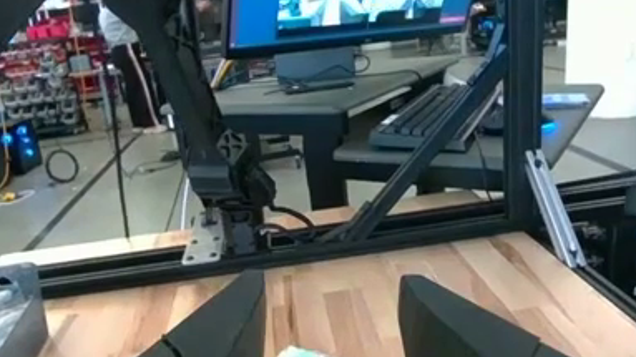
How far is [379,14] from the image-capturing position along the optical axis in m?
1.149

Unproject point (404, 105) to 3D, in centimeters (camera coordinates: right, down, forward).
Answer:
(17.4, -14.8, 112.2)

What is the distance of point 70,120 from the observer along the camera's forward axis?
4921mm

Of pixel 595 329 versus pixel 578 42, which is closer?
pixel 595 329

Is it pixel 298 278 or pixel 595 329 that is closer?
pixel 595 329

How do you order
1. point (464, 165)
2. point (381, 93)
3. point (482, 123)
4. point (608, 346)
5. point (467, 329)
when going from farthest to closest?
point (381, 93)
point (482, 123)
point (464, 165)
point (608, 346)
point (467, 329)

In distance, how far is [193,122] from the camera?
23.96 inches

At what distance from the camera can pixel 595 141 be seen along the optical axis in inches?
151.73

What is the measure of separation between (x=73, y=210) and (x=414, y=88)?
10.058ft

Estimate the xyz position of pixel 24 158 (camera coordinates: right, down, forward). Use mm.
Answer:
(-2470, -168, 4359)

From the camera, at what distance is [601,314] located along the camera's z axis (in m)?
0.519

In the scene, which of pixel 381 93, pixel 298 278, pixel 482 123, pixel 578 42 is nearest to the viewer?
pixel 298 278

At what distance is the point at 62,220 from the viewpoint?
3.393m

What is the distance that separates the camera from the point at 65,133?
195.05 inches

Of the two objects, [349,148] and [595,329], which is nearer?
[595,329]

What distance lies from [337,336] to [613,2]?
13.477 ft

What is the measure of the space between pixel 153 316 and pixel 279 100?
562mm

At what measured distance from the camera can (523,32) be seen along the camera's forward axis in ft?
2.108

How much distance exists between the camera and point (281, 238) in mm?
735

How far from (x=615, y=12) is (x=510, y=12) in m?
3.821

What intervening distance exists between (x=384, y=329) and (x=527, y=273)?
18.9cm

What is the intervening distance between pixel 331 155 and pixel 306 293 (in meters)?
0.398

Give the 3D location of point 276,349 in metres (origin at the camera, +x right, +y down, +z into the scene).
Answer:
(-0.041, 0.167, 0.516)
